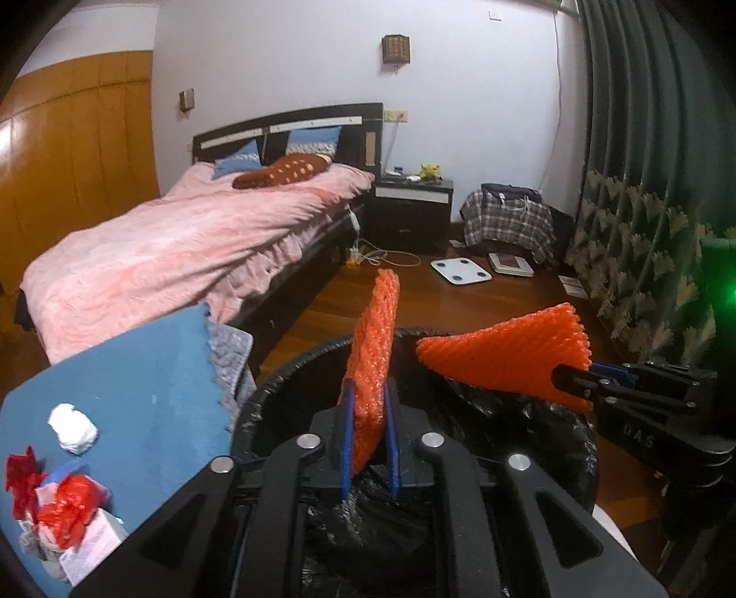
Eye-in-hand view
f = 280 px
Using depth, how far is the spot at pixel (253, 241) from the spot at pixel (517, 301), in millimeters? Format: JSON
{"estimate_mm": 1264}
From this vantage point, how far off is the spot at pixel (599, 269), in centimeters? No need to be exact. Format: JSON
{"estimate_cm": 117}
